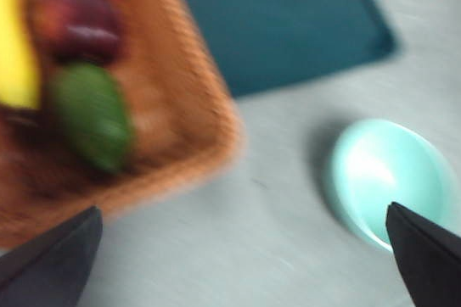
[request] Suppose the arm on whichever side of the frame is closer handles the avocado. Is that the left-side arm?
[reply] yes
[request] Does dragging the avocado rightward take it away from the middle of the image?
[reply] no
